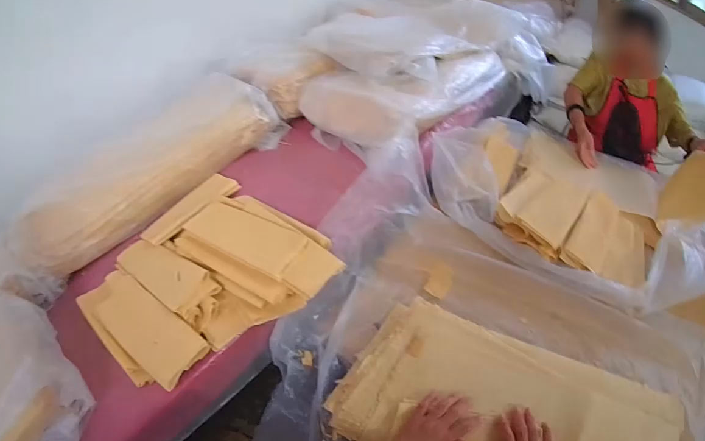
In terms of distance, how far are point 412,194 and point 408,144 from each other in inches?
4.41

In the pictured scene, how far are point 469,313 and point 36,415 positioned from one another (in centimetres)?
88.4

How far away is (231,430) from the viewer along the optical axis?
40.42 inches

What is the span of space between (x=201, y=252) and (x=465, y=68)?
94.2cm

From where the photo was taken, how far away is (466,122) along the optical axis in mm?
1131

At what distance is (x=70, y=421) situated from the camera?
17.39 inches

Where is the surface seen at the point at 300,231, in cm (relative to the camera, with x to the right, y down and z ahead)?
(-9.9, 2.1, 71.3)

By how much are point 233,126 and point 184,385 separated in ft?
2.135

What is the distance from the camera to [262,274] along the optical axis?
0.640 m

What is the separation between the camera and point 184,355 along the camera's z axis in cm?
55.4

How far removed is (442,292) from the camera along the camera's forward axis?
31.35 inches

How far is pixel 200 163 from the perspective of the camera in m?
0.871

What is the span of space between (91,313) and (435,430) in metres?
0.691

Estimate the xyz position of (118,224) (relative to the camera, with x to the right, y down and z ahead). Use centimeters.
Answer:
(-55.6, 0.0, 76.4)

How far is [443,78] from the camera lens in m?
1.017

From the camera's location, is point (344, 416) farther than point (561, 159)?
No

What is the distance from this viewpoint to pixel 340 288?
0.768 metres

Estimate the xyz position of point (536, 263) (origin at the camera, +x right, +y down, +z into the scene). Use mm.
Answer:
(422, 89, 769)

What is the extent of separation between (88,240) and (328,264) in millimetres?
566
